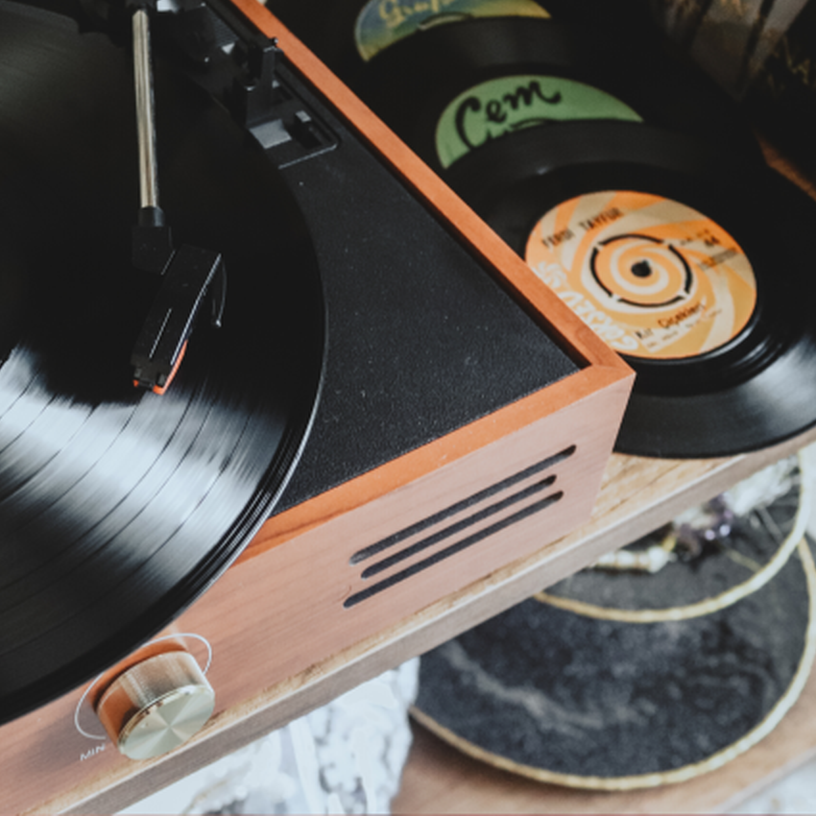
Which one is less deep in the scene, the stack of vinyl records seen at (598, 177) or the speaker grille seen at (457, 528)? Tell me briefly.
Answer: The speaker grille, by the look of it.
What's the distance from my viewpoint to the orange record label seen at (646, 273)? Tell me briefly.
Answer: Approximately 59.8 cm.
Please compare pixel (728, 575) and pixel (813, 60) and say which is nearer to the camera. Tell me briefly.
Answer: I'd say pixel (813, 60).
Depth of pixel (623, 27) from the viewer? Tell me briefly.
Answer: 67.3 cm, roughly.
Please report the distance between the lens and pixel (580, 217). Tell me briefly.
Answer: Roughly 61.1 cm from the viewpoint.
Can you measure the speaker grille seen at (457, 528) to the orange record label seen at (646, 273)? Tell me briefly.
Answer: Around 14.4 cm, point to point.
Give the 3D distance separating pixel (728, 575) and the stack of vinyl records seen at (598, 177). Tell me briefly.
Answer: Straight line: 22.5 cm.
